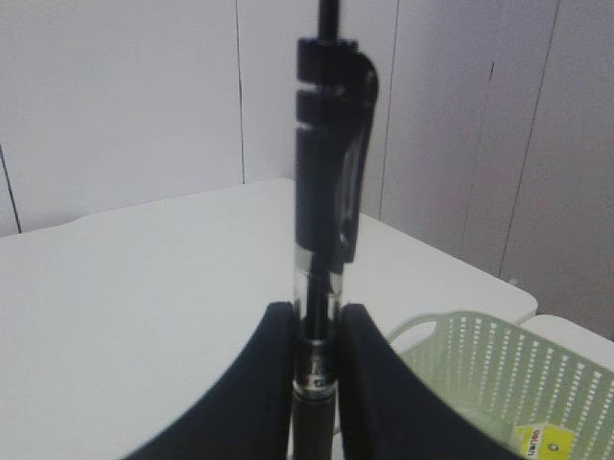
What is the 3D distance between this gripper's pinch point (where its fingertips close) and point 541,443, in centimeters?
32.2

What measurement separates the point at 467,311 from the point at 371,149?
0.779m

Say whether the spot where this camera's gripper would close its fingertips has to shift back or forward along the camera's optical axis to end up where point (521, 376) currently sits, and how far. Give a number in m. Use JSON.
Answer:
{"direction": "forward", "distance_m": 0.266}

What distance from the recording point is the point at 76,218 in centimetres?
80.0

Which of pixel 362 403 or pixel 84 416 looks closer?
pixel 362 403

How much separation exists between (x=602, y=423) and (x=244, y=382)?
36.5cm

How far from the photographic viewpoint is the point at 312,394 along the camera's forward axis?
0.113m

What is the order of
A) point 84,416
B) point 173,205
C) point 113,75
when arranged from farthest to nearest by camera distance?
point 173,205
point 113,75
point 84,416

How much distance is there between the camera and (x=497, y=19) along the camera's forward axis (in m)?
1.257

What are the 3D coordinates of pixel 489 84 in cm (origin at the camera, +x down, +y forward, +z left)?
(-36.6, 134.1, -51.4)

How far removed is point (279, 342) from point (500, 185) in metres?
1.601

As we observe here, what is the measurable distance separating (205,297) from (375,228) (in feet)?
1.044

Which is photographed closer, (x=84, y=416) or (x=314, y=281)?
(x=314, y=281)

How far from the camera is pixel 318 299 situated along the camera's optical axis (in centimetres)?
10.4

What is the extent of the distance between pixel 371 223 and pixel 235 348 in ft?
1.234

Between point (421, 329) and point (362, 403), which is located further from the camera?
point (421, 329)

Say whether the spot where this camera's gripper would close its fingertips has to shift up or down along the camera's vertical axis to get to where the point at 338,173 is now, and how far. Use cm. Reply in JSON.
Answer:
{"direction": "up", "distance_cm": 4.0}

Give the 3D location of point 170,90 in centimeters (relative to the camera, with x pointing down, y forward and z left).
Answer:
(-21.4, 81.9, 23.7)

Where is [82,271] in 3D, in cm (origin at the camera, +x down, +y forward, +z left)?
(7.7, 63.5, 30.0)

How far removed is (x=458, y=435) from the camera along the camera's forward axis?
66mm

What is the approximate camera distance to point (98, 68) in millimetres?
741

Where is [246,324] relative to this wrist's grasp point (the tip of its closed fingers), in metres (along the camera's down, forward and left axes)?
(0.093, 0.413, 0.072)

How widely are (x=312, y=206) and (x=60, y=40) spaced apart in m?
0.749

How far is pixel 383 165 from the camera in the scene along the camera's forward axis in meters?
1.191

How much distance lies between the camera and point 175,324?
531 mm

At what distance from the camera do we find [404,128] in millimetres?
1194

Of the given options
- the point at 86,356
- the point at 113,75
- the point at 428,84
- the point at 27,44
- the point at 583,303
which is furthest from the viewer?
the point at 583,303
